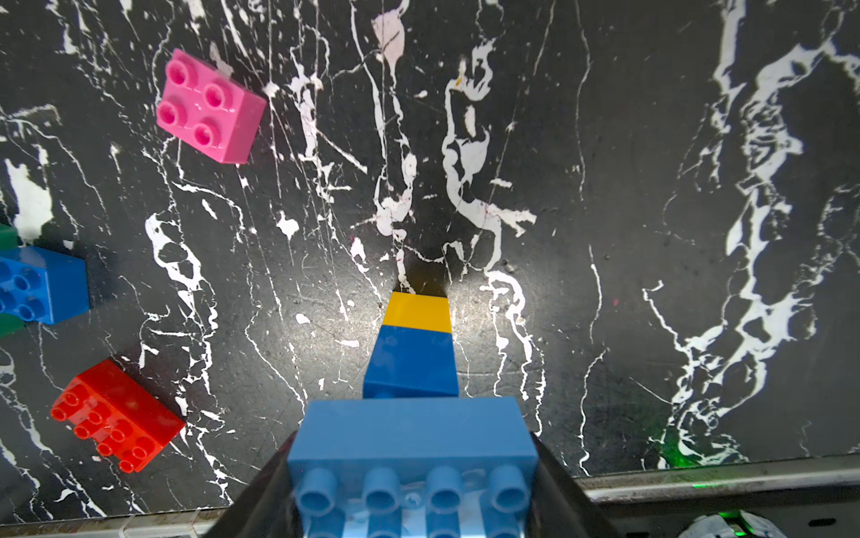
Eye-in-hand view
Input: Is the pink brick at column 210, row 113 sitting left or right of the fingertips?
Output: Horizontally, the pink brick at column 210, row 113 is offset from the gripper to the left.
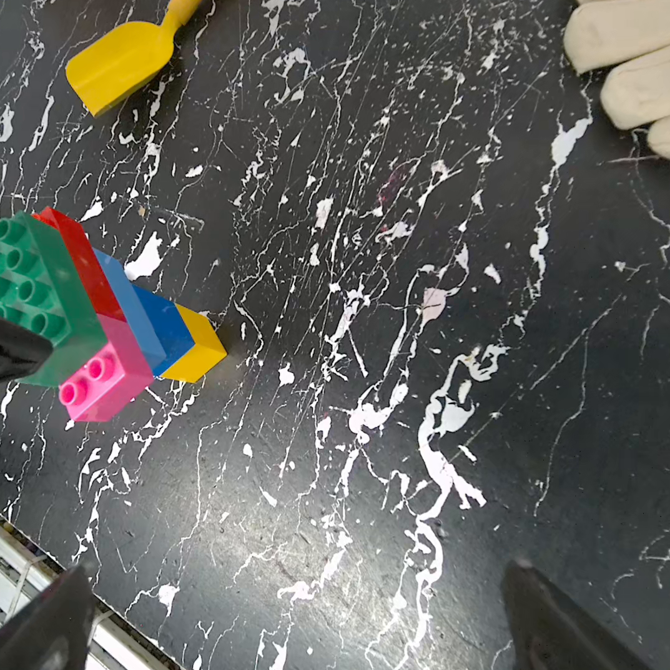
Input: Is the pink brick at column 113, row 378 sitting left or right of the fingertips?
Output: Horizontally, the pink brick at column 113, row 378 is offset from the gripper to the left.
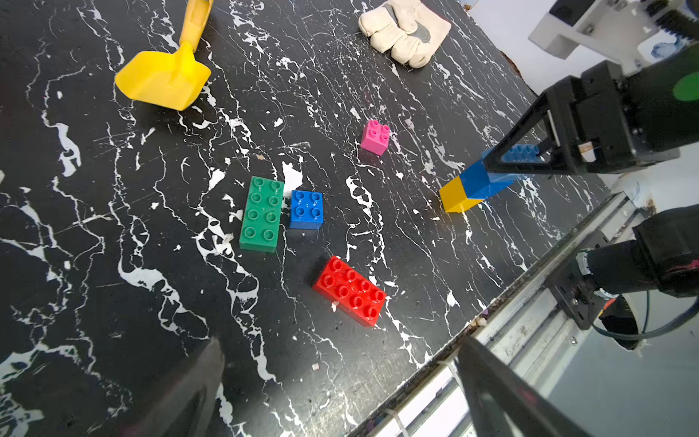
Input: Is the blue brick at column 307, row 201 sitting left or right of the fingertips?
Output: Horizontally, the blue brick at column 307, row 201 is offset from the gripper to the left.
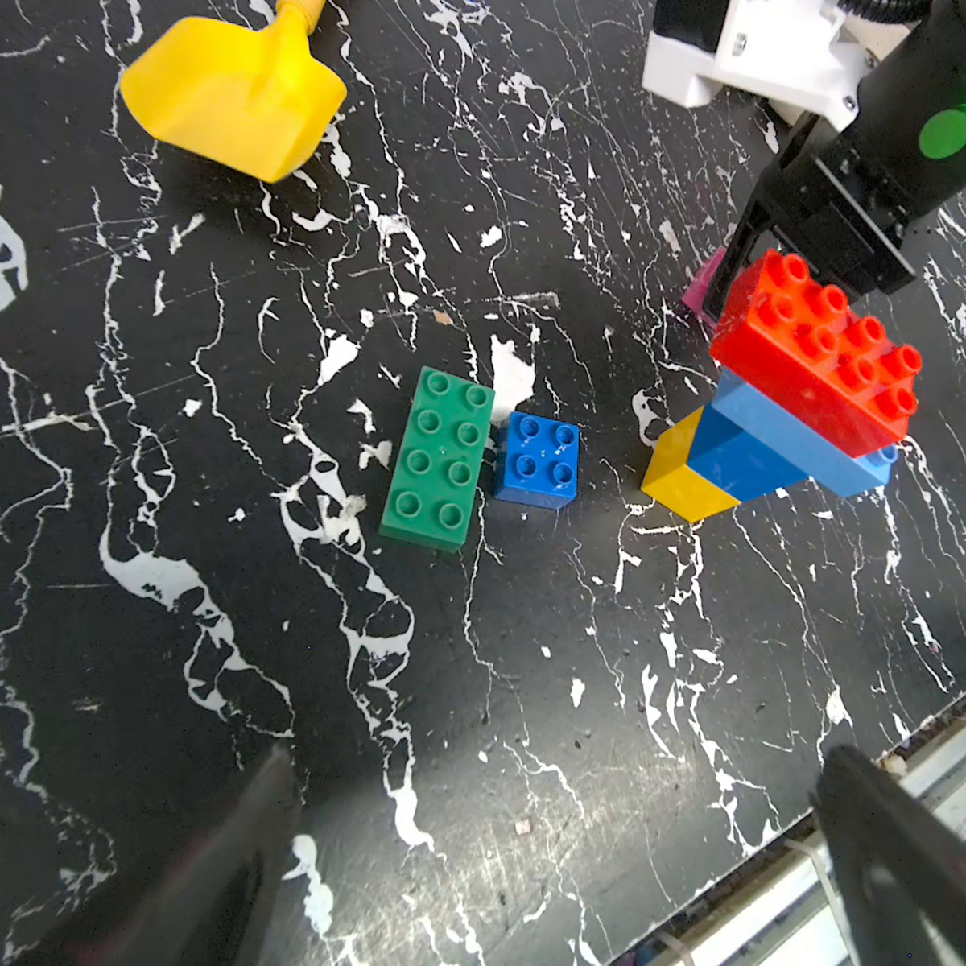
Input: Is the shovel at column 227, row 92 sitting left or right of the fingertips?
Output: Horizontally, the shovel at column 227, row 92 is offset from the gripper to the left.
